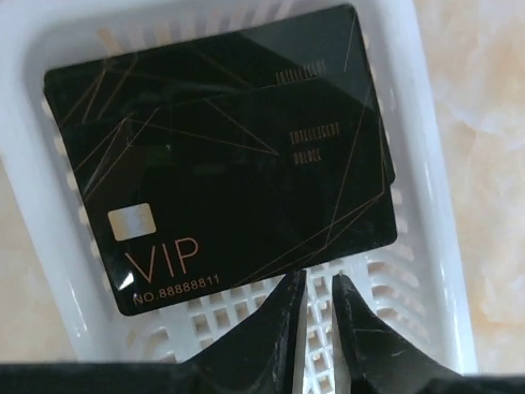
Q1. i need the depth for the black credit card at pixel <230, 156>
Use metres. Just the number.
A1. 0.129

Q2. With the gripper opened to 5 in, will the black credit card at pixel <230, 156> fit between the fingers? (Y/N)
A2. Y

